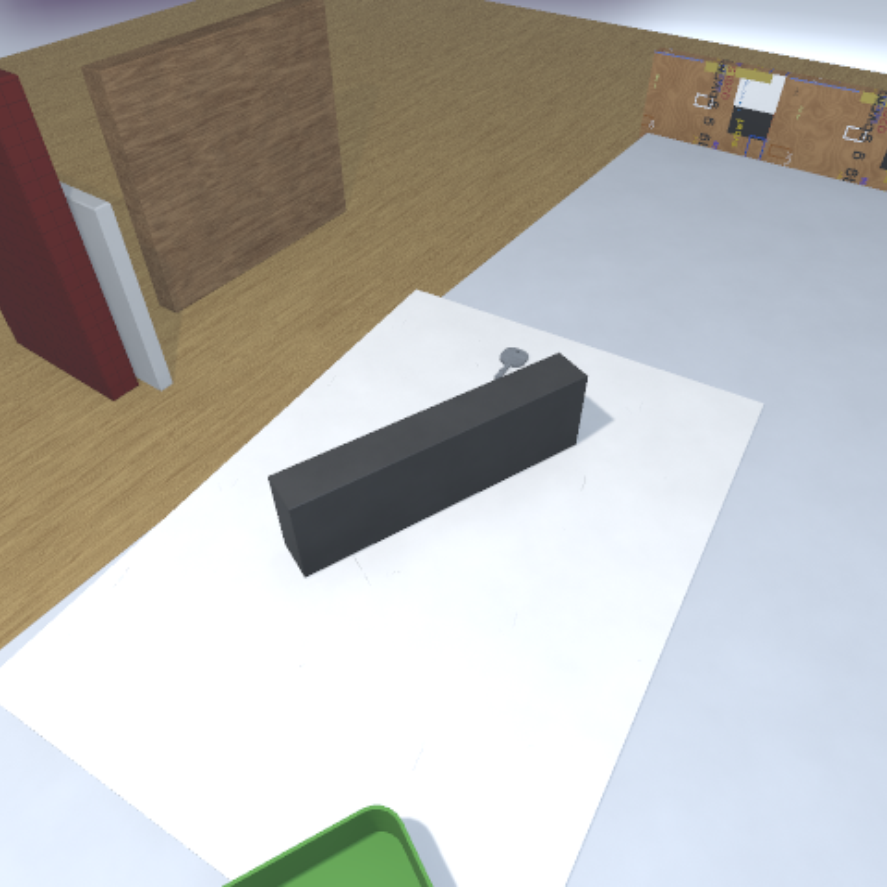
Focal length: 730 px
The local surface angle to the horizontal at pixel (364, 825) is 89 deg.
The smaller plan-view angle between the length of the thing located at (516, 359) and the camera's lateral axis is 59 deg.
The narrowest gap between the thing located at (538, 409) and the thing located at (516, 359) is 72 millimeters.
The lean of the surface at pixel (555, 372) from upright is 90 deg.
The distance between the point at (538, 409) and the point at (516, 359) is 154 millimeters.
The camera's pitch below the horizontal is 45 deg.
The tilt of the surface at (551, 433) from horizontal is 90 deg.
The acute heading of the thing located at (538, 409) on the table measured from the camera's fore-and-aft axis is 58 deg.
